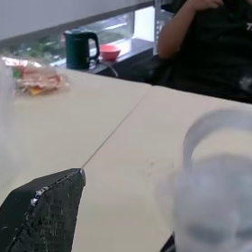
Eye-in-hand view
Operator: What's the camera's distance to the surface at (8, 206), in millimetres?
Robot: The depth is 75 millimetres.
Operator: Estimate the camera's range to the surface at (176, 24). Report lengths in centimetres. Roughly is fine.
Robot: 113 centimetres, roughly.
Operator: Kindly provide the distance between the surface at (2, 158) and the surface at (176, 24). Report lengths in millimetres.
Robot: Best guess: 812 millimetres.
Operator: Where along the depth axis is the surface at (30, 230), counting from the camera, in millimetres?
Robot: Approximately 70 millimetres.
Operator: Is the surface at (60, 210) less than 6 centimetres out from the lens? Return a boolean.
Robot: false
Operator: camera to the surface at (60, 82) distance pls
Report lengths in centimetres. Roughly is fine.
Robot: Maybe 69 centimetres.
